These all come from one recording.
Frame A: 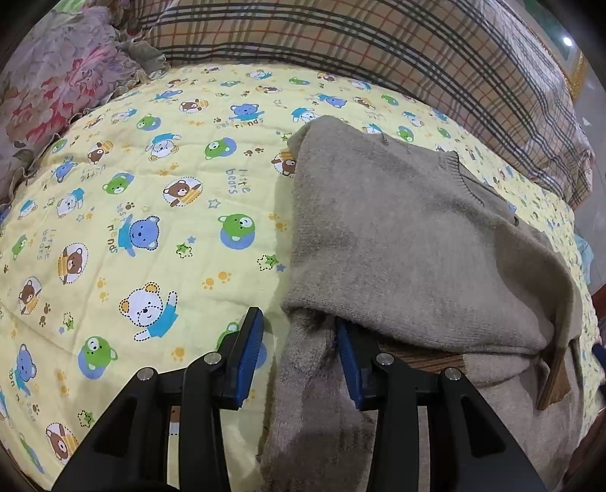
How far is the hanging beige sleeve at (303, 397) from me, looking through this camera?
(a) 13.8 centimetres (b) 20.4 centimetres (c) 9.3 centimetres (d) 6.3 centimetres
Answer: (c)
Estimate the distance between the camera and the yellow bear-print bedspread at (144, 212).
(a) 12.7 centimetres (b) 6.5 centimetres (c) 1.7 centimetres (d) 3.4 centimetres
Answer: (a)
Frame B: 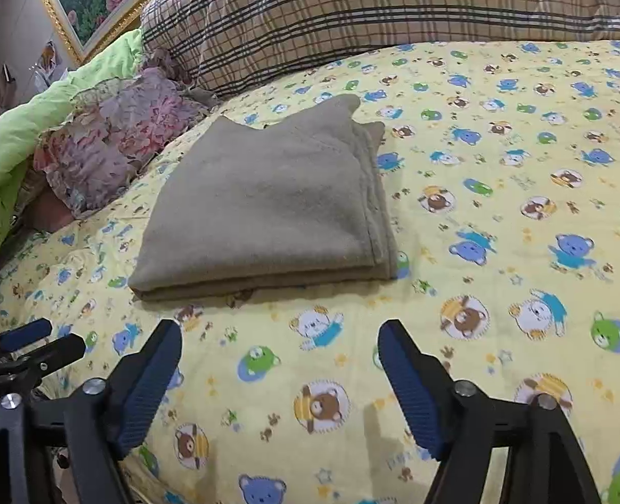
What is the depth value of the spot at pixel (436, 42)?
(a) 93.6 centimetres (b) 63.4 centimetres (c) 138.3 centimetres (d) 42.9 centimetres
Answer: (d)
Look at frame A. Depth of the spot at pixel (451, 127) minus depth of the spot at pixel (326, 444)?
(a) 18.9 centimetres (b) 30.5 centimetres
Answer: (a)
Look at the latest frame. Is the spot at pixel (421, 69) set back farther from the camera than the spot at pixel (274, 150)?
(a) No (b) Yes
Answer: (b)
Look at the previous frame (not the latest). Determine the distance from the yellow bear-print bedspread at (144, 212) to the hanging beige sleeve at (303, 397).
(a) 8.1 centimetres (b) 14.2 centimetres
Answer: (b)
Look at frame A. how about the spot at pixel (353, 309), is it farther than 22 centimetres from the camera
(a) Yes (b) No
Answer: (b)
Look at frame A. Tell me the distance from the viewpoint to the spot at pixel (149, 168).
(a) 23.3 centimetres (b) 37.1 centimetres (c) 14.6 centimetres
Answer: (c)
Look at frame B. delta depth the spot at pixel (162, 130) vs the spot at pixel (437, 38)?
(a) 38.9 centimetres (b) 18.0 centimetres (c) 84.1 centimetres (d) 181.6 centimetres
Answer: (b)
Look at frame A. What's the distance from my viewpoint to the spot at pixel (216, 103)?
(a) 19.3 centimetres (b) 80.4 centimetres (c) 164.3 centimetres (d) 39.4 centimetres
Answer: (a)
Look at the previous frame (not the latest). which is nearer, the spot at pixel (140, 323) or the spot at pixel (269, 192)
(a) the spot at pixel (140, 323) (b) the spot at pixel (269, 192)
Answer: (a)
